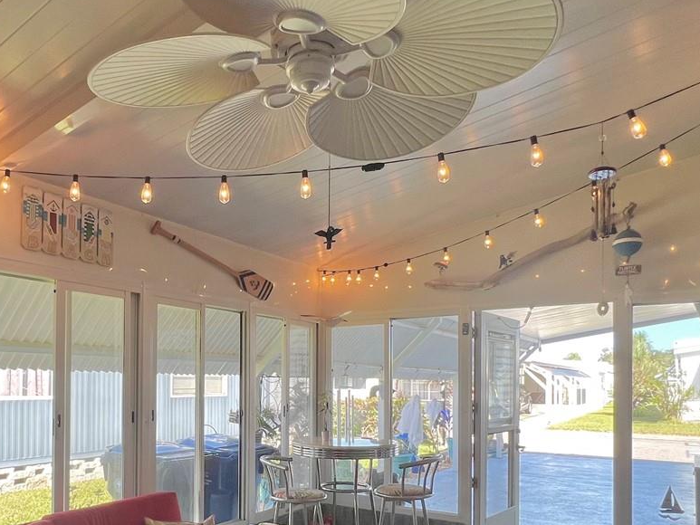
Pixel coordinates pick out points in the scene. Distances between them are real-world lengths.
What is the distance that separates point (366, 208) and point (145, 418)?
216cm

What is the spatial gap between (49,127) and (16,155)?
0.52 meters

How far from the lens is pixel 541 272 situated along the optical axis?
478 centimetres

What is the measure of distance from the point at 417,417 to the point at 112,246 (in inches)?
120

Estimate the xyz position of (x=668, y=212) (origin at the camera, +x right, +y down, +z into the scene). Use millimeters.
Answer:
(1991, -245, 4506)

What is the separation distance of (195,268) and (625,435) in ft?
10.5

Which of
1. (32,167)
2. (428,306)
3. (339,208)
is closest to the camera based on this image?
(32,167)

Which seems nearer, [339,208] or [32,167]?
[32,167]

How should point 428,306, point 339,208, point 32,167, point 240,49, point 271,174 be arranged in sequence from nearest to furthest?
point 240,49 < point 32,167 < point 271,174 < point 339,208 < point 428,306

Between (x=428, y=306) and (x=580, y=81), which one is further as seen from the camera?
(x=428, y=306)

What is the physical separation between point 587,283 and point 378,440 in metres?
2.01

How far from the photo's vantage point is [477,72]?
155 centimetres

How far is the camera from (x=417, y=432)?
5146mm

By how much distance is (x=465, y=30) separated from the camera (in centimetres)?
143

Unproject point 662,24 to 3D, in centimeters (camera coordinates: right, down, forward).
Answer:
(118, -89, 291)

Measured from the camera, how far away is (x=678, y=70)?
3.29m

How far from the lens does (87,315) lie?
332cm

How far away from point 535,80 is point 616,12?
16.5 inches

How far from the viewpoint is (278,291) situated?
5.06 m

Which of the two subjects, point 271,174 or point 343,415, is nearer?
point 271,174

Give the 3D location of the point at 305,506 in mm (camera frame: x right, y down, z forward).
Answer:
(-384, 2111, 4755)

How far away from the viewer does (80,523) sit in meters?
2.50

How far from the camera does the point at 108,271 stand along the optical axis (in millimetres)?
3441
